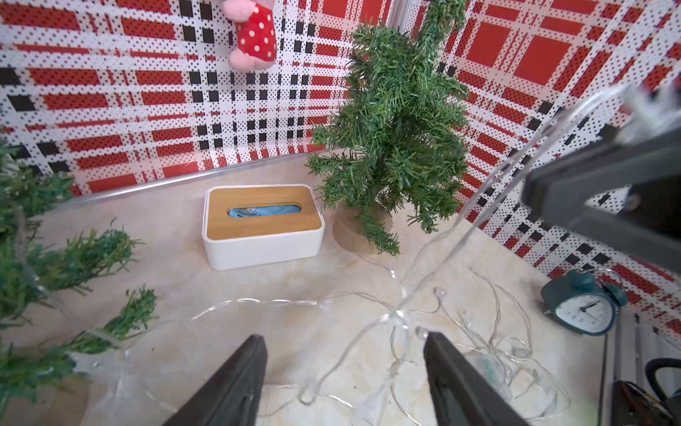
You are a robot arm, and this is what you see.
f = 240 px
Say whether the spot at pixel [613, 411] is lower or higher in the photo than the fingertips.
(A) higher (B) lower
(B)

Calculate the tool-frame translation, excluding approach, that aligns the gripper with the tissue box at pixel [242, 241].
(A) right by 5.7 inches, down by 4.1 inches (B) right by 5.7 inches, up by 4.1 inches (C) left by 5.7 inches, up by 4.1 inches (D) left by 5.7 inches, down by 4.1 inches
(D)

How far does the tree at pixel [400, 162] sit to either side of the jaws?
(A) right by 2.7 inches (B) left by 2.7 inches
(A)

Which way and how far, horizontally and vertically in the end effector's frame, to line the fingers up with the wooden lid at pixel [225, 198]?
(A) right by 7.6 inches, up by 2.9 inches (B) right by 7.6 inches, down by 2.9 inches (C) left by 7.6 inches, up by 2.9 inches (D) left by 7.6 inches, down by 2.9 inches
(D)

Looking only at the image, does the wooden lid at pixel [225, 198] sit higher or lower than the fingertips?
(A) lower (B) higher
(B)

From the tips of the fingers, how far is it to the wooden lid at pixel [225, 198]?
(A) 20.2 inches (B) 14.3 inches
(B)

